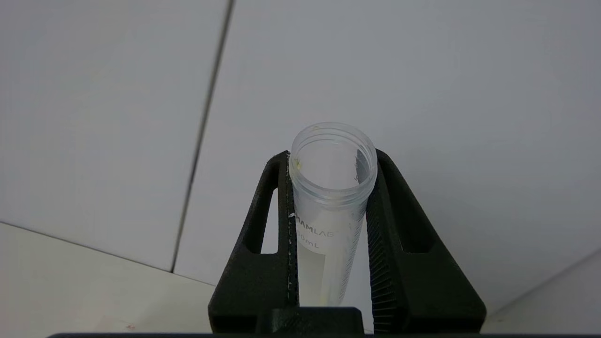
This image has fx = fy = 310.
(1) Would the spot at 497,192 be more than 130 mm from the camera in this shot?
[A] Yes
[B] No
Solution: [A]
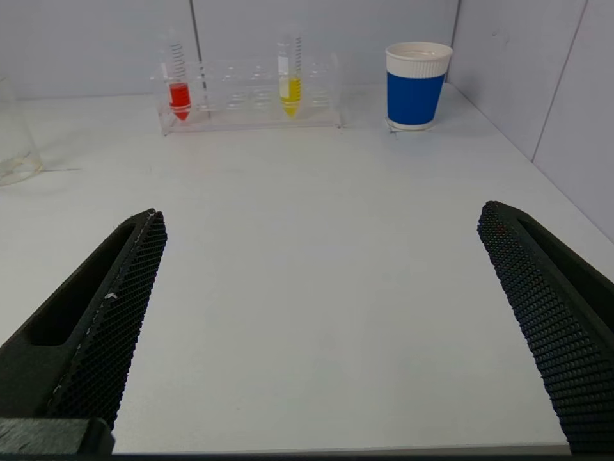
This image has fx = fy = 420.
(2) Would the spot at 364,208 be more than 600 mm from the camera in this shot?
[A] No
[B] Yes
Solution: [A]
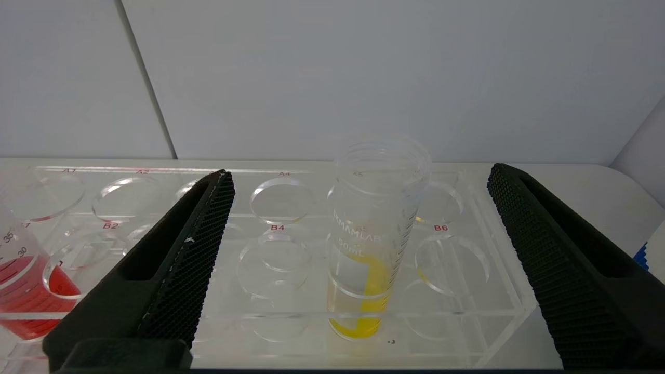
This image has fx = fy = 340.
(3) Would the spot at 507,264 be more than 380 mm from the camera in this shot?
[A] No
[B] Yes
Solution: [A]
